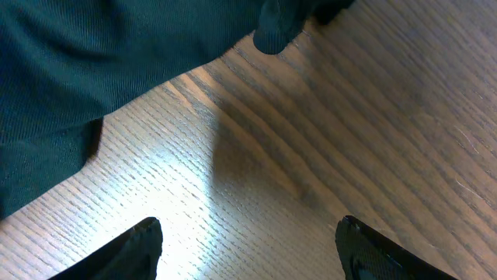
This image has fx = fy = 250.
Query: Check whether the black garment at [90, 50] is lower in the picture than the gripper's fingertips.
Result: no
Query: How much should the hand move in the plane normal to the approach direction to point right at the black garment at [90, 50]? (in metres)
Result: left by 0.076m, then up by 0.058m
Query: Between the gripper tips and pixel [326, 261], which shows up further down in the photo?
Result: pixel [326, 261]
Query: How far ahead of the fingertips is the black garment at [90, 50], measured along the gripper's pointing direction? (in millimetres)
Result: 55mm
